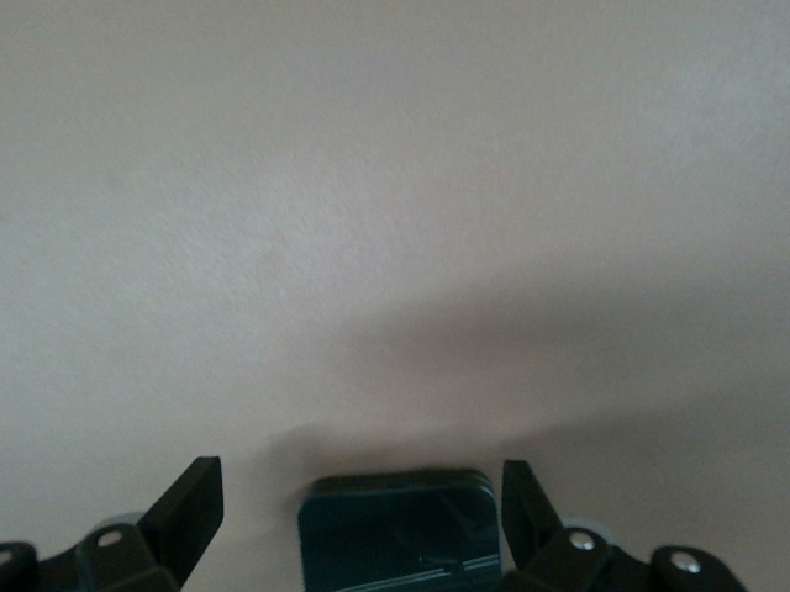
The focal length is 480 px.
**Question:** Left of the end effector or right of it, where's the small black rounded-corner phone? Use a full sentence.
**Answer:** The small black rounded-corner phone is positioned to the gripper's right.

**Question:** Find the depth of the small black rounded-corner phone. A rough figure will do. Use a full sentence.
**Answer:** In camera coordinates, the small black rounded-corner phone has a depth of 0.17 m.

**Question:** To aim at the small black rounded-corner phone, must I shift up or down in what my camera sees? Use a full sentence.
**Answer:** Going by the hand-eye camera, the hand must shift toward the small black rounded-corner phone down.

